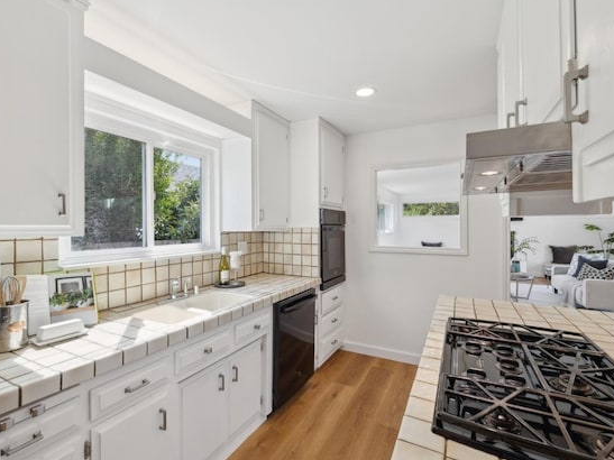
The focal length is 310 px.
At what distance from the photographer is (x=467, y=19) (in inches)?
58.4

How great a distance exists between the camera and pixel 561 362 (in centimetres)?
98

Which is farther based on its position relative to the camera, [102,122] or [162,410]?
[102,122]

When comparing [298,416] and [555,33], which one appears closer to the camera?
[555,33]

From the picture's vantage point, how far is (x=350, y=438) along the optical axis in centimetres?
196

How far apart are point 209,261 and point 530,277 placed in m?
5.16

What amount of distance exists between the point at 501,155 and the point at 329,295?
7.67 ft

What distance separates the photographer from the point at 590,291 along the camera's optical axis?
12.7 feet

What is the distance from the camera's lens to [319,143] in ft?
9.08

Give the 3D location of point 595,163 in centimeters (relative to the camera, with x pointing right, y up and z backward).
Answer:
(48, 11, -54)

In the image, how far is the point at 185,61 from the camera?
1.78m

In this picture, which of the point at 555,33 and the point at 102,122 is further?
the point at 102,122

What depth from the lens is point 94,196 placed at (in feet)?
5.44

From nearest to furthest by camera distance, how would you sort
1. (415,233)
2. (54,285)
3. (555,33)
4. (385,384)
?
(555,33) → (54,285) → (385,384) → (415,233)

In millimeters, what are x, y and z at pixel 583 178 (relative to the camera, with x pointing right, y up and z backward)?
(508, 94, -591)

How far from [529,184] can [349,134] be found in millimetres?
2251

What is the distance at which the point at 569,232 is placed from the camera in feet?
21.8

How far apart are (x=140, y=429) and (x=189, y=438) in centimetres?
32

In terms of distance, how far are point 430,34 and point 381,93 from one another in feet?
2.31

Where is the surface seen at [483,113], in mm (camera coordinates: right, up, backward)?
(1510, 998, -2723)

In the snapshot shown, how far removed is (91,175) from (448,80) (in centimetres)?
228

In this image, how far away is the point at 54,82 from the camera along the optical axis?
1.15 meters

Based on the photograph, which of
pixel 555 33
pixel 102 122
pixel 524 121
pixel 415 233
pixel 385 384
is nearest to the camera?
pixel 555 33
